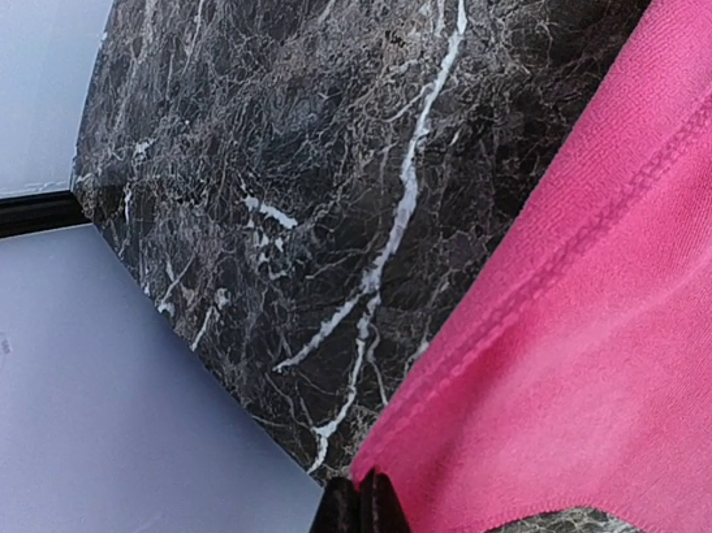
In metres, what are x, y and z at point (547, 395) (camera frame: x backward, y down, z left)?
(-0.159, 0.051, -0.075)

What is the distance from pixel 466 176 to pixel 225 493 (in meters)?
0.25

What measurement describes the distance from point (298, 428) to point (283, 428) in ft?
0.05

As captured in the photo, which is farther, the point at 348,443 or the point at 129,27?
the point at 129,27

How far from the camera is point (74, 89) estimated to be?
0.35 metres

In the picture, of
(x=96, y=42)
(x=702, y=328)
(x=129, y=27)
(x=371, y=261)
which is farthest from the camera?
(x=96, y=42)

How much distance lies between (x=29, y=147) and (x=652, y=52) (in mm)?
480

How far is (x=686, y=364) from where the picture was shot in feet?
0.45

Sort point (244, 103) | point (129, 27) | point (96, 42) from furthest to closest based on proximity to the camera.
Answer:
point (96, 42) > point (129, 27) > point (244, 103)

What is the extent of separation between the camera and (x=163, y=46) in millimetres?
261

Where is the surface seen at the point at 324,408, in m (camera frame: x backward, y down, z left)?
(-0.242, 0.080, 0.017)

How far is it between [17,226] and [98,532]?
312 millimetres

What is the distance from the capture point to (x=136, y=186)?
0.996 ft

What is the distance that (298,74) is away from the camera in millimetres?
208

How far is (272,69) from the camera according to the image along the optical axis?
0.22 meters

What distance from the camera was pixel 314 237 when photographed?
0.22m

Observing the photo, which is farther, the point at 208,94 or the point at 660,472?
the point at 208,94

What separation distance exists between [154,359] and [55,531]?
164 millimetres

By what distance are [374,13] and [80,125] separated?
34.7 cm

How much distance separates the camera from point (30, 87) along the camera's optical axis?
0.31m

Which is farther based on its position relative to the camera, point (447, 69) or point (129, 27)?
point (129, 27)

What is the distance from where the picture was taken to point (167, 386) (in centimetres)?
32.0

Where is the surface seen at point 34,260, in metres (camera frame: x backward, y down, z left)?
(-0.351, -0.004, 0.307)
